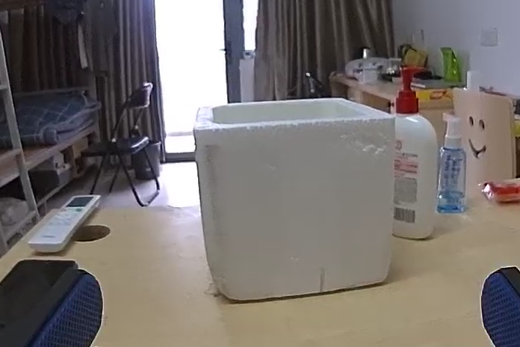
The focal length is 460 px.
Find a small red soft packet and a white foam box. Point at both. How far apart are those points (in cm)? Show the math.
Small red soft packet: at (508, 191), depth ≈ 60.7 cm
White foam box: at (296, 197), depth ≈ 38.6 cm
Offset in the image plane ≈ 30.8 cm
Depth offset = 60.7 - 38.6 = 22.1 cm
Straight-line distance = √(offset in the image plane² + depth offset²) = √(30.8² + 22.1²) = 37.9 cm
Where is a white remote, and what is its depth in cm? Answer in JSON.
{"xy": [65, 223], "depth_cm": 53.8}
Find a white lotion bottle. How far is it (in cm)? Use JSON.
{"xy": [412, 170], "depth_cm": 50.3}
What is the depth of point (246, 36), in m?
3.870
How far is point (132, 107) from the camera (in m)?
2.863
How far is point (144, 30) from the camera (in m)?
3.621
